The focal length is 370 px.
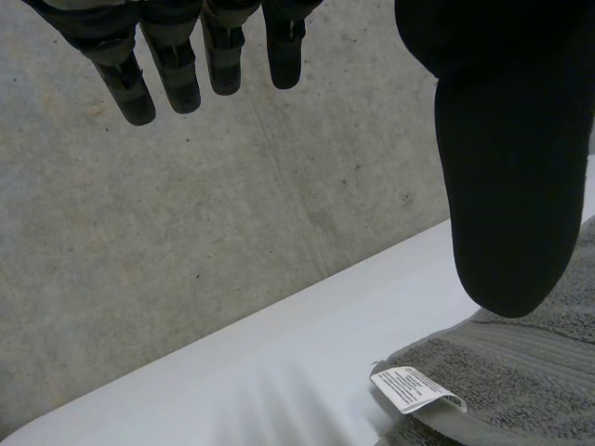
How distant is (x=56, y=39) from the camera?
557 millimetres

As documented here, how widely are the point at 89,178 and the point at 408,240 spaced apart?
56.9 centimetres

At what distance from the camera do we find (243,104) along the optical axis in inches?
24.96

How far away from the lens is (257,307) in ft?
2.127

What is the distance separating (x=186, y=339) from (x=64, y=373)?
0.622 feet

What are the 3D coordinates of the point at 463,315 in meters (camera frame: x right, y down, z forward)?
(0.164, 0.089, 0.360)

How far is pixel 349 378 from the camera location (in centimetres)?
33.2

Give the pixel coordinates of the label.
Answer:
[414, 388]

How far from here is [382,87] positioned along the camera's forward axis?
0.704 meters

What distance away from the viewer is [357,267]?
66.8cm

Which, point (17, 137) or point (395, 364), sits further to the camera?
point (17, 137)

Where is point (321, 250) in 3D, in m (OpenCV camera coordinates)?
(0.042, 0.045, 0.679)

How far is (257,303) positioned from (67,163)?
1.247 feet

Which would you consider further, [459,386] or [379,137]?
[379,137]

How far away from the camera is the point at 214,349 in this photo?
54.4cm

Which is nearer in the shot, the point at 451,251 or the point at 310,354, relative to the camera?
the point at 310,354

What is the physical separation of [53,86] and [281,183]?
386mm

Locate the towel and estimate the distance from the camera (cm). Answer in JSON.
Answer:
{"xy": [502, 381], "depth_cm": 21.5}

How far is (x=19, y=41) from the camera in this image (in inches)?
21.44
